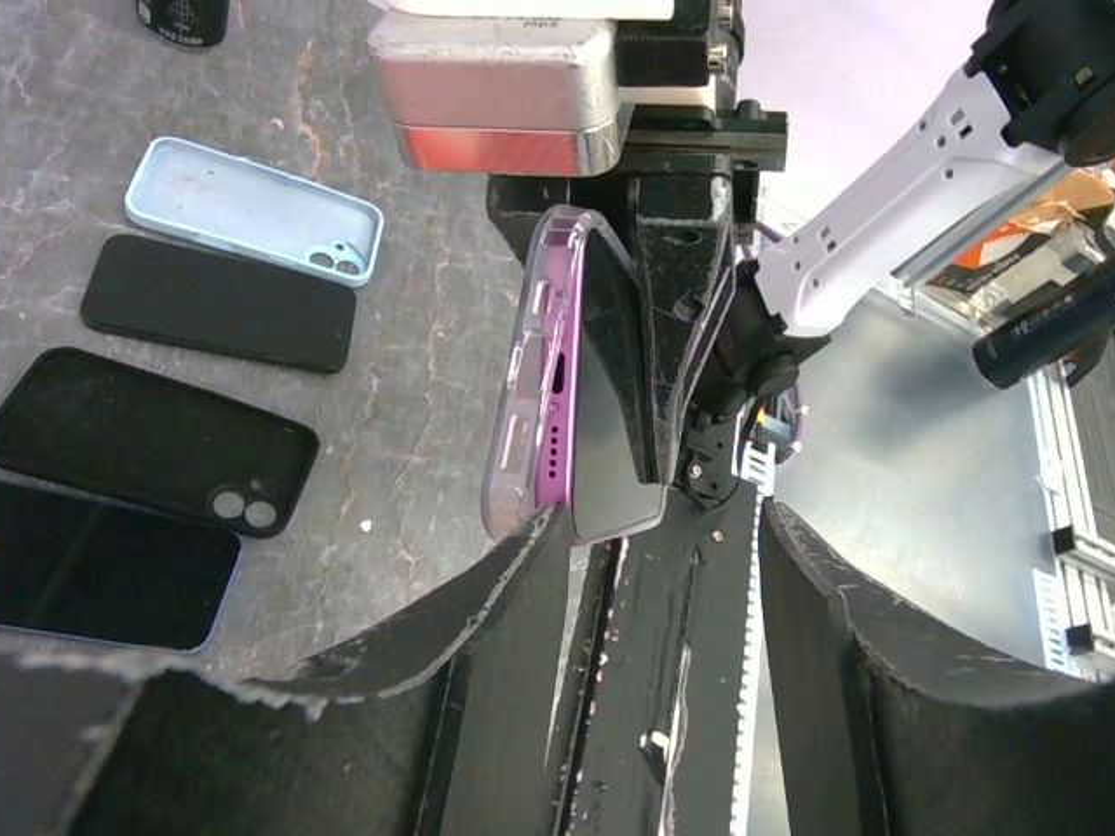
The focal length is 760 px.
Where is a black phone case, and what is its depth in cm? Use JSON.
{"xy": [103, 427], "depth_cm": 41.7}
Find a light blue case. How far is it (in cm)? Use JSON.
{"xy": [211, 199], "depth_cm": 51.0}
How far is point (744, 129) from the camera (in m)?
0.183
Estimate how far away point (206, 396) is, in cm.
45.1
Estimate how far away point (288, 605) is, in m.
0.430
